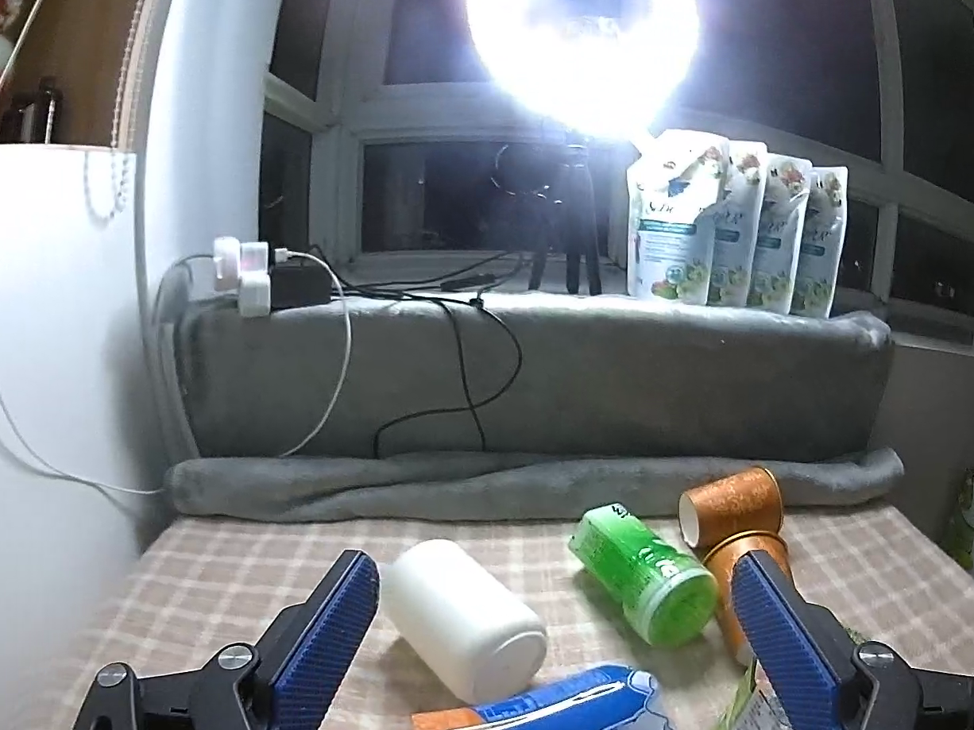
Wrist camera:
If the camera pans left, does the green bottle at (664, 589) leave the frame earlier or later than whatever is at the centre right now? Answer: earlier
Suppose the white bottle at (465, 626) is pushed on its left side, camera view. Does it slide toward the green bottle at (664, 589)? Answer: yes
